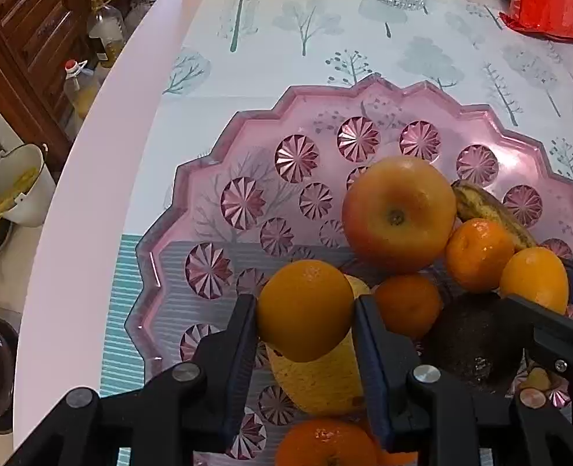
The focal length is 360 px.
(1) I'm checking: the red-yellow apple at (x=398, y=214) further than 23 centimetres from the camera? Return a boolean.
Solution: False
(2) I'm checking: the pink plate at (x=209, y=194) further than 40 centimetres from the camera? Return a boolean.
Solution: False
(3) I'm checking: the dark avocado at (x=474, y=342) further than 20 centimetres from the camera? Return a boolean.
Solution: False
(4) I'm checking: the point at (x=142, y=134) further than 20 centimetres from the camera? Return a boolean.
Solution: True
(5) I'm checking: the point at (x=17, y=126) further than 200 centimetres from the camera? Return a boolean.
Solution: False
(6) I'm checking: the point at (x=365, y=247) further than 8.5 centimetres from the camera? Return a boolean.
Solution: True
